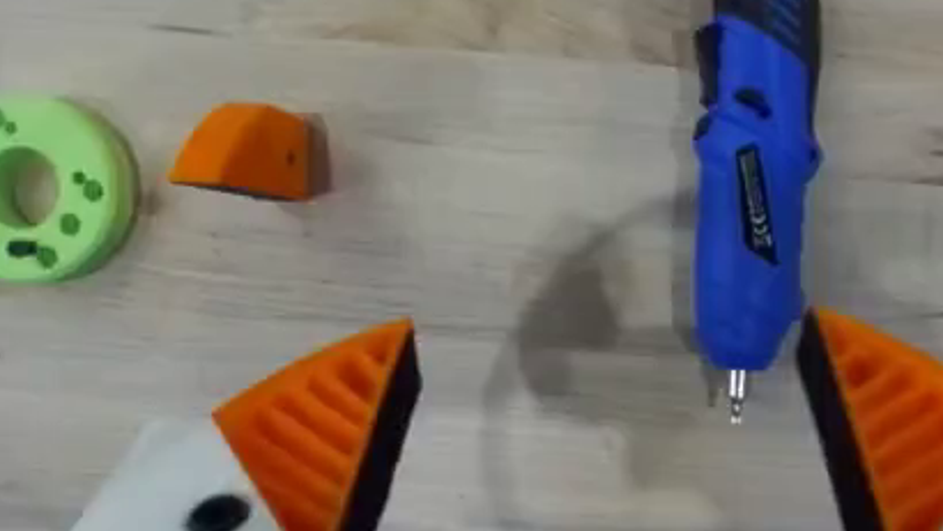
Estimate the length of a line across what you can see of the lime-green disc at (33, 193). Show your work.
Actual span ≈ 8.7 cm
Endpoints: (20, 282), (49, 98)
Apparent span = √((49 - 20)² + (282 - 98)²) = 186 px
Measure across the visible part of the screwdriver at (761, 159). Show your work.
Actual span ≈ 5.3 cm
Endpoints: (698, 159), (819, 159)
Apparent span = 819 - 698 = 121 px
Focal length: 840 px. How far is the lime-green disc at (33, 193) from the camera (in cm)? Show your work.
Distance = focal length × actual span / apparent span = 840 × 8.7 / 186 = 39.3 cm
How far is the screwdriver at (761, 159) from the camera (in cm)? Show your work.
Distance = focal length × actual span / apparent span = 840 × 5.3 / 121 = 36.8 cm
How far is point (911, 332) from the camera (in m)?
0.397
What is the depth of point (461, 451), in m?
0.408
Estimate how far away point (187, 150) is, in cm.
32.9
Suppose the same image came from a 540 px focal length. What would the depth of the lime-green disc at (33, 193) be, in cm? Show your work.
Distance = focal length × actual span / apparent span = 540 × 8.7 / 186 = 25.3 cm
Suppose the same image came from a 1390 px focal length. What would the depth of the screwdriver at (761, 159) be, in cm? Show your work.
Distance = focal length × actual span / apparent span = 1390 × 5.3 / 121 = 60.9 cm
